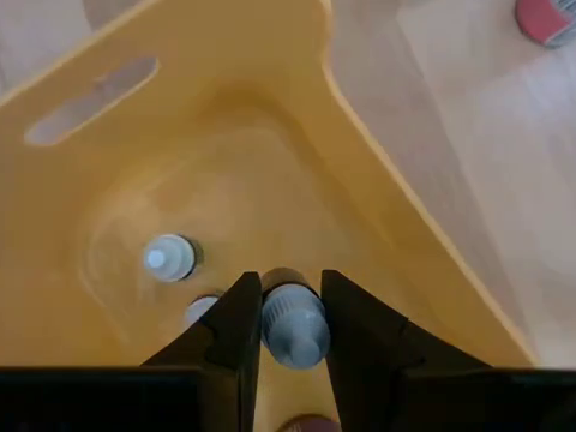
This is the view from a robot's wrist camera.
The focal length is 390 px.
please estimate depth for the tiny grey-capped dropper bottle at 293,327
Report lengths in inches.
3.4 in.
What is the distance between the camera and the orange-yellow plastic tray at 16,180? Report lengths in inches.
4.7 in.
How much distance separates the camera from the surface at 397,54? Report lengths in inches.
7.8 in.
